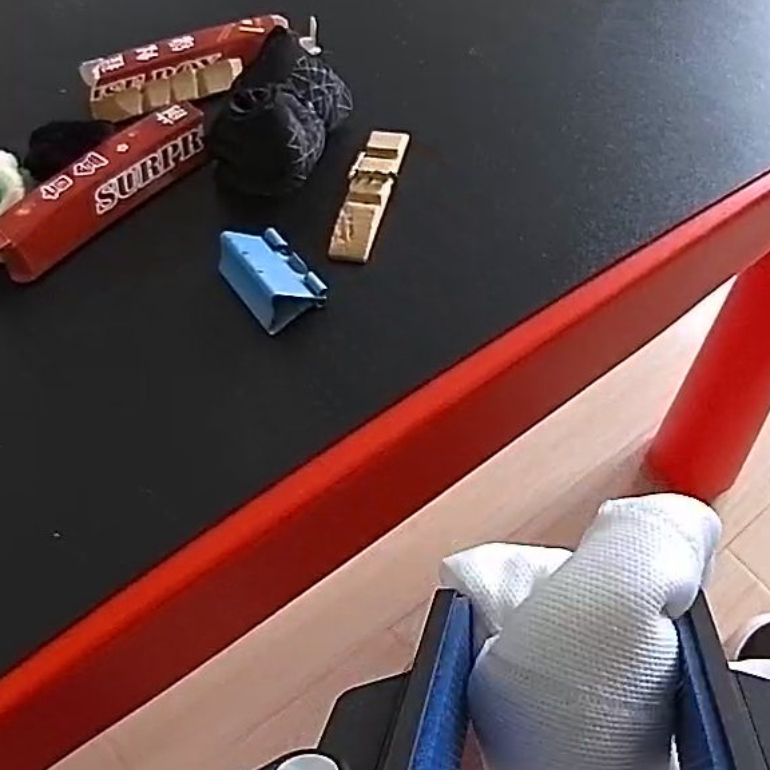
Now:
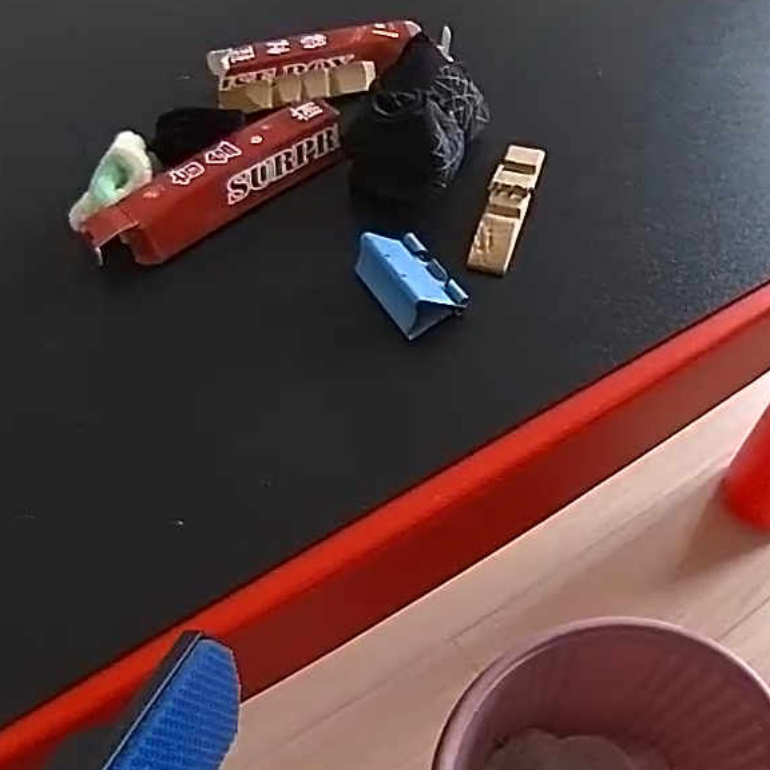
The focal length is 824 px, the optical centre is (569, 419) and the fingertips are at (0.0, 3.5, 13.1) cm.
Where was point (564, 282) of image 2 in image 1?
[429, 265]
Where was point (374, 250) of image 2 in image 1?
[233, 249]
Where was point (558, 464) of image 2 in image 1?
[428, 449]
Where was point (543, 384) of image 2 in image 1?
[405, 369]
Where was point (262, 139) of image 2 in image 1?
[129, 146]
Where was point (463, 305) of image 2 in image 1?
[322, 296]
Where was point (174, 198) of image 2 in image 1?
[45, 213]
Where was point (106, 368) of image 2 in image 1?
out of view
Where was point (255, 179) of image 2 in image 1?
[122, 187]
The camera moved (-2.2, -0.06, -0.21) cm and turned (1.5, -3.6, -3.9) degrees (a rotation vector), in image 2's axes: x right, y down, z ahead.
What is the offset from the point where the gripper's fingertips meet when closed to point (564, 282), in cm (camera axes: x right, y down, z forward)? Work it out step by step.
Same point in image 1: (429, 265)
Lens distortion: small
Corrected for the turn = (429, 265) rotated by (-1.5, 3.6, 3.9) degrees = (492, 281)
Parallax in x = 492 - 564 = -72 px
Pixels from centre = 492 - 569 = -77 px
Depth = (focal length * move right - pixels from centre * move ahead) / parallax = (824 * (-2.2) - (-77) * (-0.21)) / (-72) = (-1812.8 - 16.17) / (-72) = -1828.97 / (-72) = 25.4 cm
Right of the camera = (x - centre x) * depth / focal length = (564 - 569) * 25.4 / 824 = -0.2 cm
Down from the camera = (y - centre y) * depth / focal length = (282 - 419) * 25.4 / 824 = -4.2 cm
From the fingertips = (right, down, depth) - fingertips = (-0.2, -4.2, 25.4) - (0.0, 3.5, 13.1) = (-0.2, -7.7, 12.3) cm
Between the fingers? no
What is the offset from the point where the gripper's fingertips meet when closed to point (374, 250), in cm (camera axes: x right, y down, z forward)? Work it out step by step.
Same point in image 1: (233, 249)
Lens distortion: too large to triangulate
Estimated depth ~ 22.7 cm
Right of the camera ~ -5.5 cm
Down from the camera ~ -4.8 cm
From the fingertips = (right, down, depth) - fingertips = (-5.5, -4.8, 22.7) - (0.0, 3.5, 13.1) = (-5.5, -8.3, 9.6) cm
Between the fingers? no
